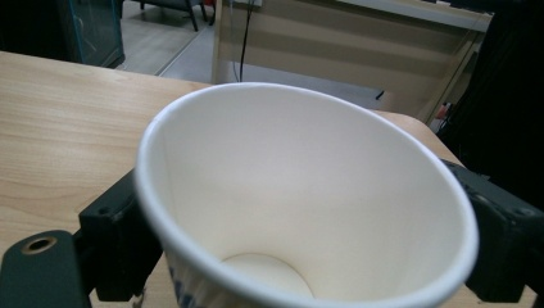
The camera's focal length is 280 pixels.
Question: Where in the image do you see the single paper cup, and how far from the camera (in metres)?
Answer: (x=308, y=212), 0.104 m

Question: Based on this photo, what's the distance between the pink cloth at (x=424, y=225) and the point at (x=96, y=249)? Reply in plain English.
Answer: No pink cloth in view, so I can't say.

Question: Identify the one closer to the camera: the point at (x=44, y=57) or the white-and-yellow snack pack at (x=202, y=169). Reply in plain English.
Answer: No white-and-yellow snack pack in view, so I can't say.

